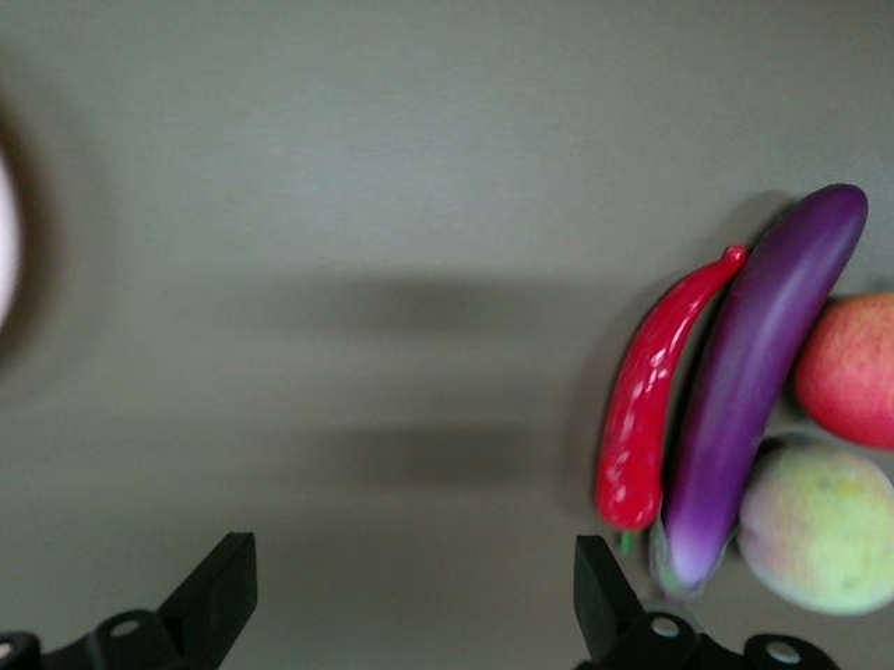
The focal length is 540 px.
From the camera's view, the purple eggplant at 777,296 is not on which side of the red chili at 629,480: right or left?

Left

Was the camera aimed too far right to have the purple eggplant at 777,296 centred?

No

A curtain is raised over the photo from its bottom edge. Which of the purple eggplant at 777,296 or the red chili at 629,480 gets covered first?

The red chili

